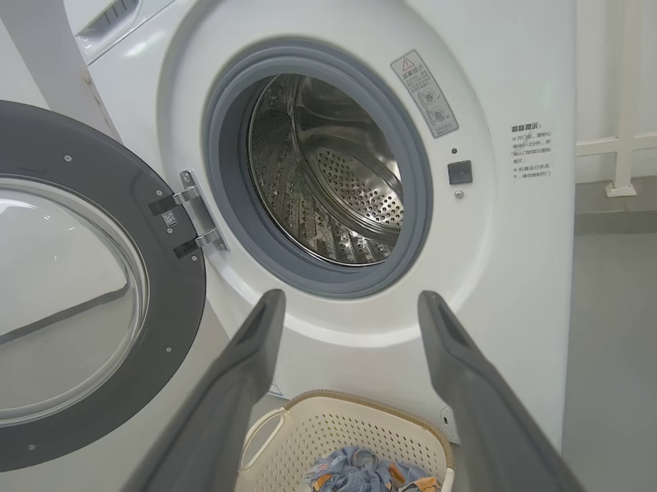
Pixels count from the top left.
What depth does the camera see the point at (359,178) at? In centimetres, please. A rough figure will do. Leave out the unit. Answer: 73
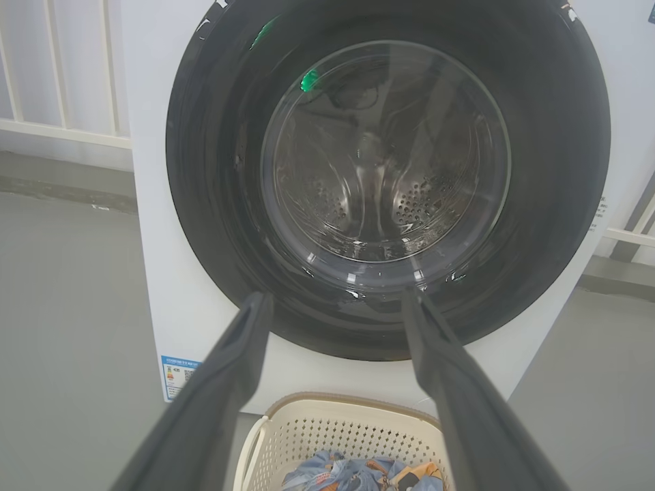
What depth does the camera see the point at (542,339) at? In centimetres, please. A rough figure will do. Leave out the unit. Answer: 47
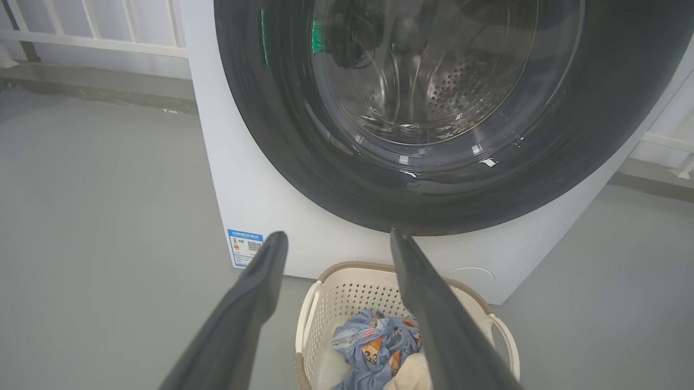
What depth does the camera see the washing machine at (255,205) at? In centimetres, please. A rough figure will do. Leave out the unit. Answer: 44
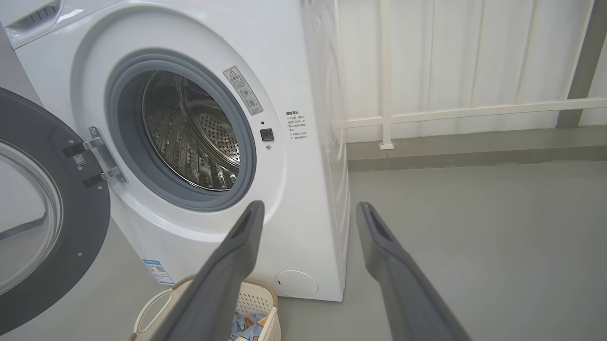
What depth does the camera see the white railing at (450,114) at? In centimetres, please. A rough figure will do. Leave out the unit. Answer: 101
